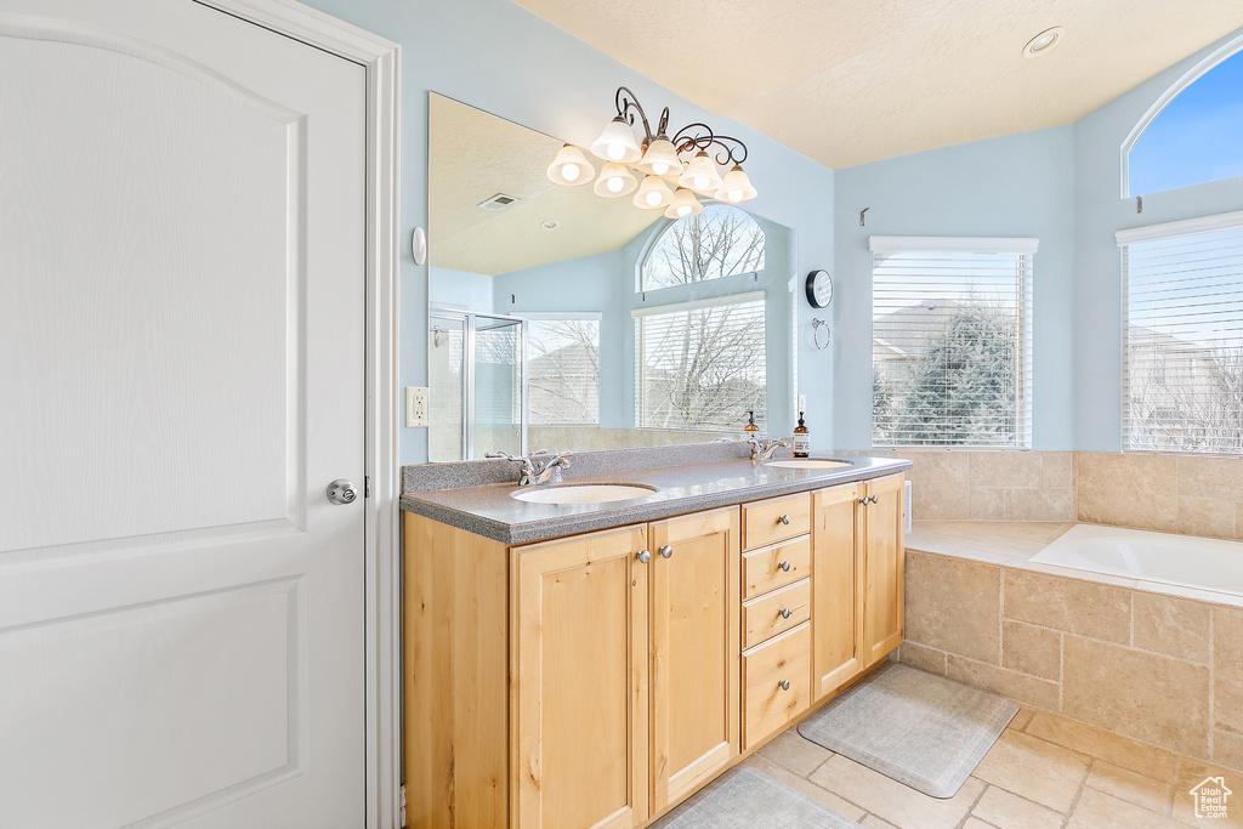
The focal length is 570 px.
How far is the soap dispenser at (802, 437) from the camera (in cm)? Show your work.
Endpoints: (801, 412), (801, 457)
Actual span ≈ 22.2 cm
Span in pixels = 457 − 412 = 45 px
Distance from the camera = focal length × actual span / span in pixels = 570 × 22.2 / 45 = 281.2 cm
